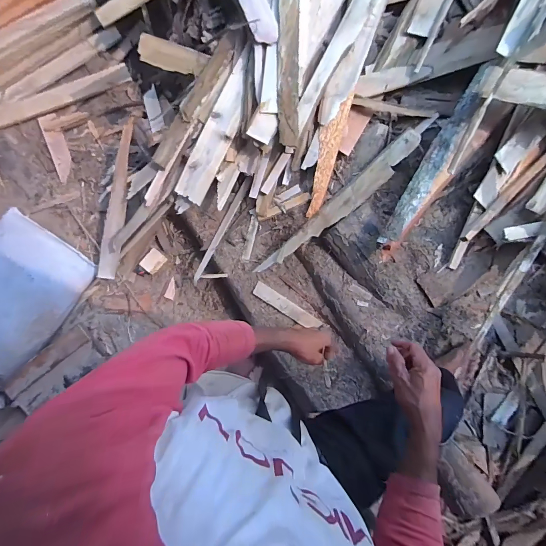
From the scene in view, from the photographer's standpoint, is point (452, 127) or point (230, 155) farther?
point (230, 155)

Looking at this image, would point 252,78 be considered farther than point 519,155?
Yes

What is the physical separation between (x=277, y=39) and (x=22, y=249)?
1.446 metres

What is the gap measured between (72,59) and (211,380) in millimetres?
2015

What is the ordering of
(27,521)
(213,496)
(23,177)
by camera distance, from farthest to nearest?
(23,177) → (213,496) → (27,521)

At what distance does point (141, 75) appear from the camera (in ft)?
5.533

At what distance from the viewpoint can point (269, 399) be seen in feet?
1.928

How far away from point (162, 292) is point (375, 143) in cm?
110.7

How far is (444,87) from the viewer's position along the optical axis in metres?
1.049

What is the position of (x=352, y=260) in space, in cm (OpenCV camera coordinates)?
(28.1, -4.3, 109.7)

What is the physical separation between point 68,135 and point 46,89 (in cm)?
34.6

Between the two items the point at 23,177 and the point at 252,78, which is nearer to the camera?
the point at 252,78

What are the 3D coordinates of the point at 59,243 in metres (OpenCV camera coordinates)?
(-1.035, -0.140, 1.493)

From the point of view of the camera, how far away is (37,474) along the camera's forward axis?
163mm

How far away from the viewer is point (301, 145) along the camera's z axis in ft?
3.714

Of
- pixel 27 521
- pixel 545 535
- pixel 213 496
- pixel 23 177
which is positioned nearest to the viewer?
pixel 27 521

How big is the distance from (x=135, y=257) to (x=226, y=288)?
480 millimetres

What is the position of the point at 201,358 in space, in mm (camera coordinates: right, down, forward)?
(-100, 119, 431)

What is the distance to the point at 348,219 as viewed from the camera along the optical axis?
1072 millimetres

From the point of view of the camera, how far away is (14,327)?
4.655 feet

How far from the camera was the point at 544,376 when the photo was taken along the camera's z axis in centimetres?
91.1

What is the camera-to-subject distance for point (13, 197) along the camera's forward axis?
5.283 feet

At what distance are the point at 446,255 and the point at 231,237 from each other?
2.624 feet
